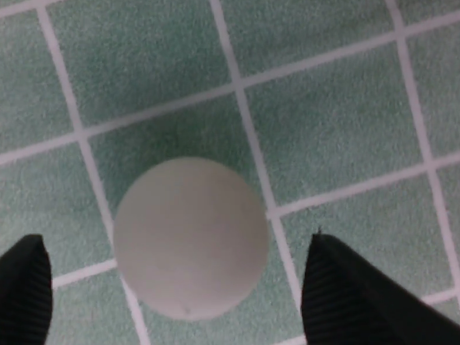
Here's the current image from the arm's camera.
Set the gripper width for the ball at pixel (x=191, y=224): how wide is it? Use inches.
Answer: 1.6 inches
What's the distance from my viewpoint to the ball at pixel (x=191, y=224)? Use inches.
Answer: 5.4 inches
